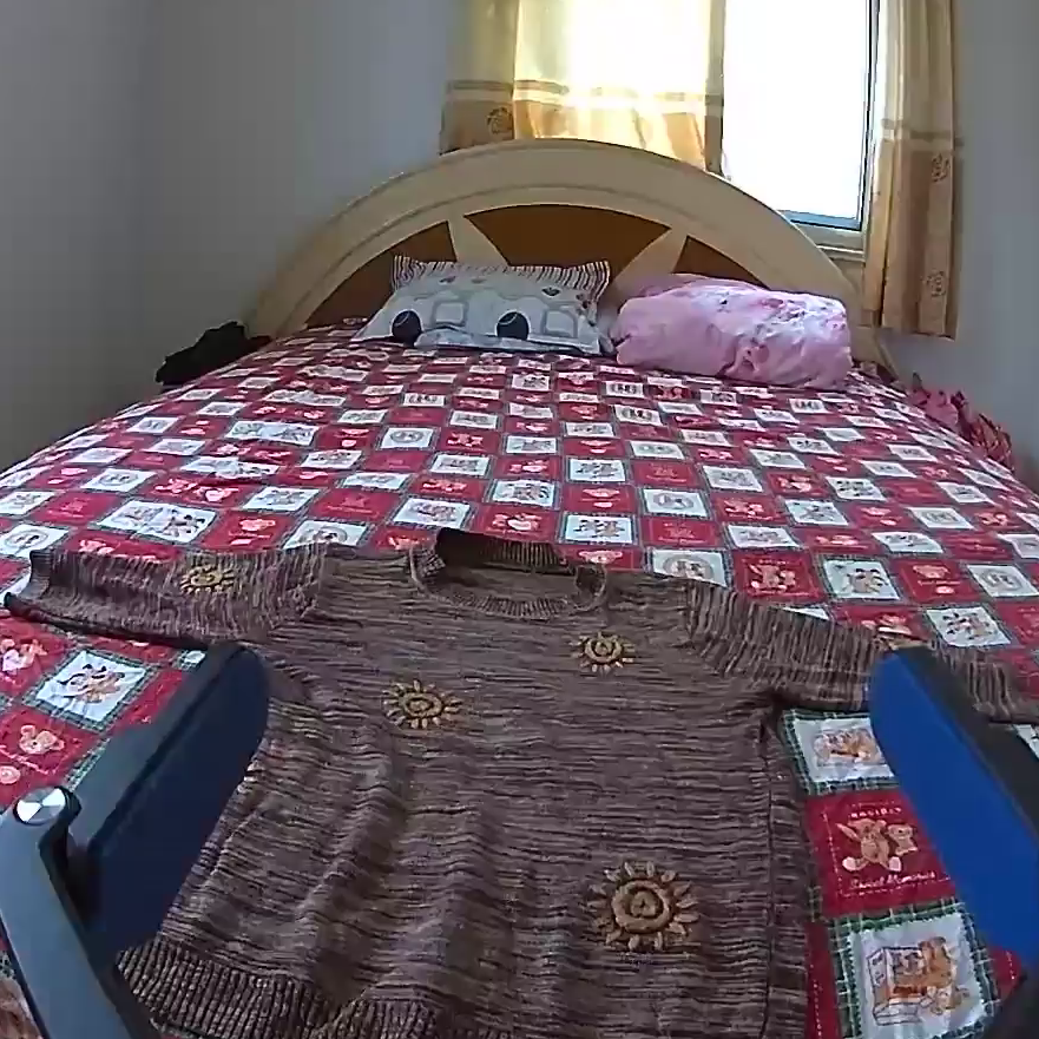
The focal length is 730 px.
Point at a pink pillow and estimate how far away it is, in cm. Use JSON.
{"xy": [732, 329], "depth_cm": 161.1}
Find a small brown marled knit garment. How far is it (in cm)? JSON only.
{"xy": [502, 867], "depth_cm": 33.9}
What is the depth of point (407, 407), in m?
1.212
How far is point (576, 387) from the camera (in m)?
1.433
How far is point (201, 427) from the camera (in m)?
1.062
